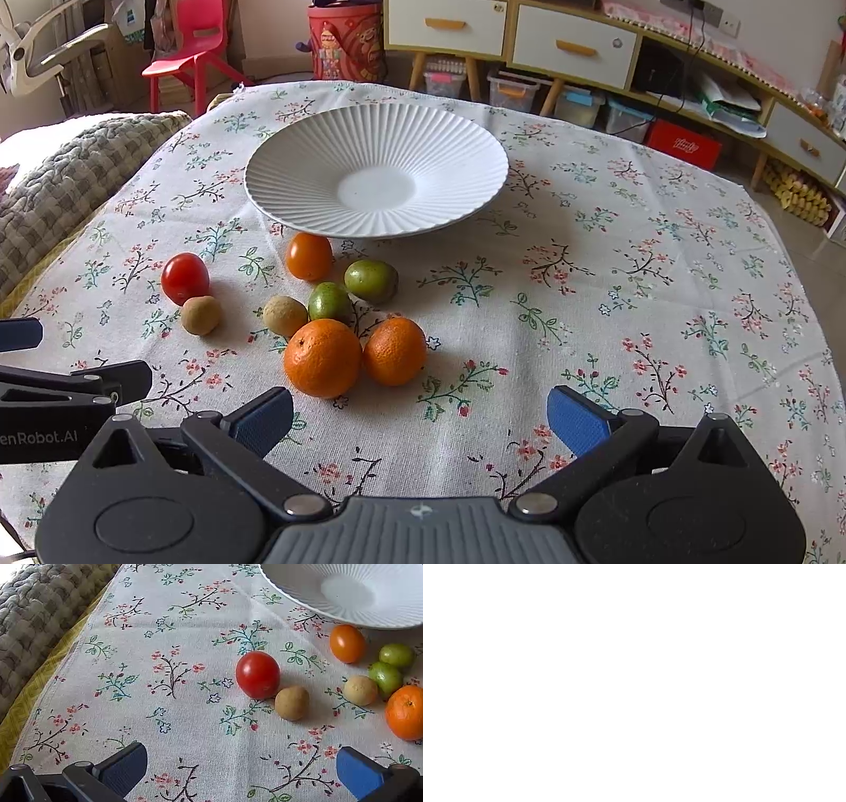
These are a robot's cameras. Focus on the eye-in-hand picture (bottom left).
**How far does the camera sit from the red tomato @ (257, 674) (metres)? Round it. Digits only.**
0.21

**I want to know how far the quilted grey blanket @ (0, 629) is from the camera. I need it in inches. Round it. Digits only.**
9

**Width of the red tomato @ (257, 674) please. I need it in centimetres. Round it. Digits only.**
3

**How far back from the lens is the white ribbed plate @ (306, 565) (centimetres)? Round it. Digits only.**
33

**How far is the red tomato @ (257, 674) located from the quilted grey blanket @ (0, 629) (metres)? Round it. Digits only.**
0.28

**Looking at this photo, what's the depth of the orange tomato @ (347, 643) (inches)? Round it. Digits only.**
10

